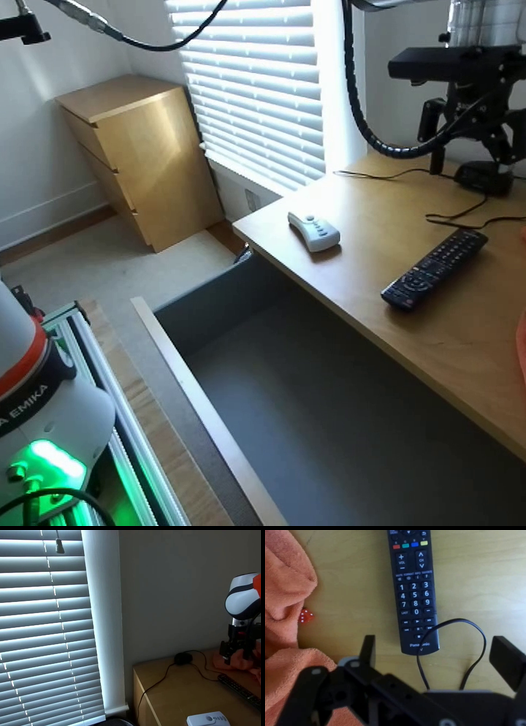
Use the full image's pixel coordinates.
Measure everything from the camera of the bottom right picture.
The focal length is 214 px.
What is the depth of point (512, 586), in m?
0.275
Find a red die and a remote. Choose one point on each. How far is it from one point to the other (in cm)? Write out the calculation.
Red die: at (306, 615), depth ≈ 29.4 cm
Remote: at (415, 588), depth ≈ 25.7 cm
Offset across the image ≈ 14.9 cm
Depth offset = 29.4 - 25.7 = 3.7 cm
Straight-line distance = √(offset across the image² + depth offset²) = √(14.9² + 3.7²) = 15.4 cm
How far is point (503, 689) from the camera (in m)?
0.309
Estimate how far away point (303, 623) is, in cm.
30.0
